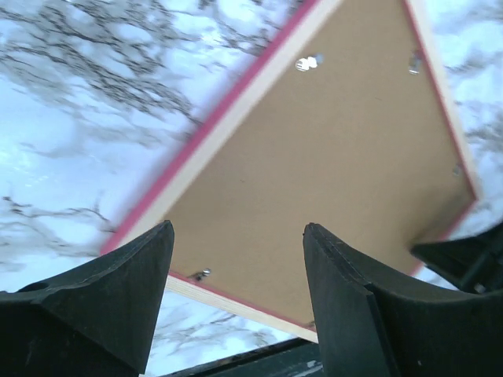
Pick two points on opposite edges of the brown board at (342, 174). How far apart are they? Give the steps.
Real span: about 32.1 cm
Edge pixels: (235, 297), (429, 76)
Span in pixels = sqrt((429 - 235)^2 + (297 - 76)^2) = 294 px
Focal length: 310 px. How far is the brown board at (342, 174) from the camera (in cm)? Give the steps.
Depth = focal length * real span / span in pixels = 310 * 32.1 / 294 = 33.8 cm
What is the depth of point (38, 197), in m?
0.206
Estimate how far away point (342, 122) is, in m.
0.301
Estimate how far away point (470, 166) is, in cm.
45.2
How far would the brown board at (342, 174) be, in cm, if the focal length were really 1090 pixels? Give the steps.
Depth = focal length * real span / span in pixels = 1090 * 32.1 / 294 = 119.0 cm
